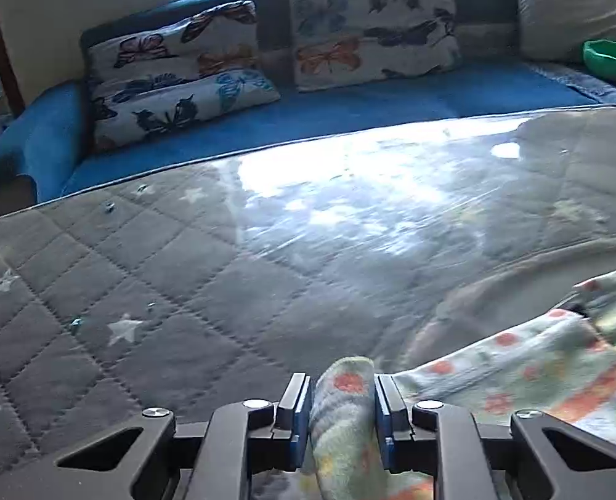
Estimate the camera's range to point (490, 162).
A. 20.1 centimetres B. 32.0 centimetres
B
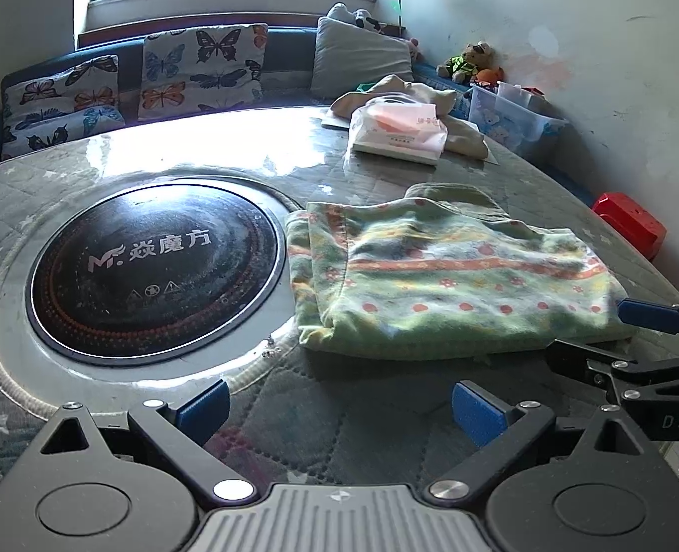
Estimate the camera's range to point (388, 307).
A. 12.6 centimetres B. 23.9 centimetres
B
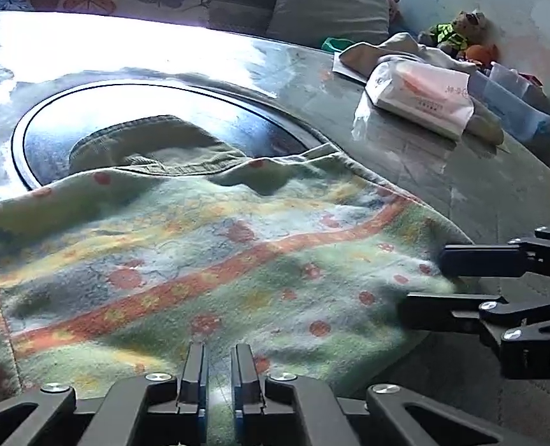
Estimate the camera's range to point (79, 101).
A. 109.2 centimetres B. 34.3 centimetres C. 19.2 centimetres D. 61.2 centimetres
B
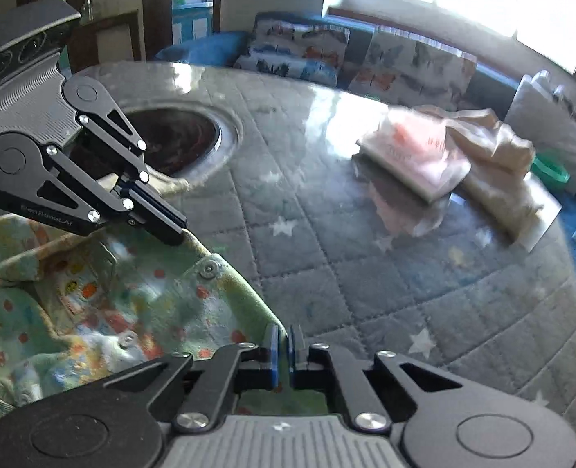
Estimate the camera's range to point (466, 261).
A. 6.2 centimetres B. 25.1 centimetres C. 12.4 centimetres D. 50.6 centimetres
B
